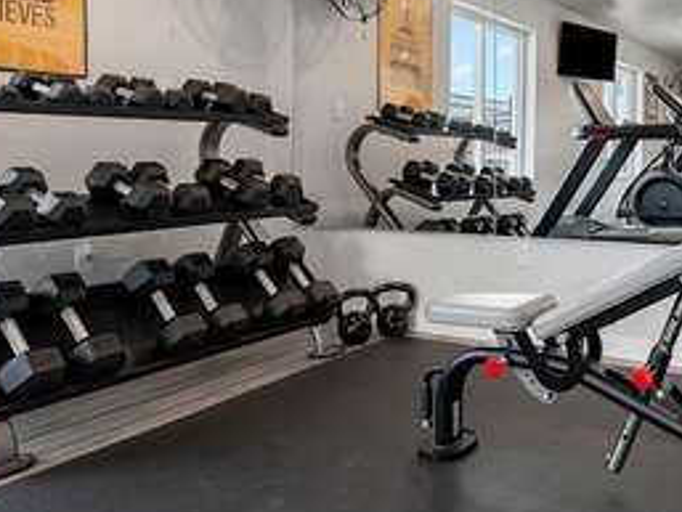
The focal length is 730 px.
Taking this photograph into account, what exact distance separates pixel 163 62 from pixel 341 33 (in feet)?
3.28

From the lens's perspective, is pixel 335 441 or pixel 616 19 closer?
pixel 335 441

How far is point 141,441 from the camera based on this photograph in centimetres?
284

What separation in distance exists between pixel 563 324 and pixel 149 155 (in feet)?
9.07

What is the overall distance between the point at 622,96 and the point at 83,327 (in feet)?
8.30

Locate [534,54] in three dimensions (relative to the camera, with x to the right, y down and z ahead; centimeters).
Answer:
(105, -110, 374)

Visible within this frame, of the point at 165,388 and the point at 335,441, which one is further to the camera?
the point at 165,388

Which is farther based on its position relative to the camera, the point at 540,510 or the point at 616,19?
the point at 616,19

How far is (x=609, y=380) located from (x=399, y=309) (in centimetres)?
220

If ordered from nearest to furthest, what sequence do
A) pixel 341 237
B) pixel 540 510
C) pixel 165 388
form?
pixel 540 510 < pixel 165 388 < pixel 341 237

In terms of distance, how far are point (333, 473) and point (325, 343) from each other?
1399mm

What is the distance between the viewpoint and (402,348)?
3.84 m

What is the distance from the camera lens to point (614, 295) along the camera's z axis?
174cm

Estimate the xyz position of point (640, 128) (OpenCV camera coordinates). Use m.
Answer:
(1.49, -0.63, 3.34)

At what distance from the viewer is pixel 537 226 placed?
12.0 feet

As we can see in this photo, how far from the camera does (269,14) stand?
452cm

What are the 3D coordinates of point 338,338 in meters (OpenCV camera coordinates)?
(0.03, 0.40, 3.86)

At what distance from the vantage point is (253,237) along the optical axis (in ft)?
11.9

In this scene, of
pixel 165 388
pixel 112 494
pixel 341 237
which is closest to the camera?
pixel 112 494

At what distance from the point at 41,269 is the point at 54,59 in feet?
3.12

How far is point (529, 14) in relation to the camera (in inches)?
147

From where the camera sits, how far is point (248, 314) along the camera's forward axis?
324cm

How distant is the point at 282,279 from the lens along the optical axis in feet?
11.6
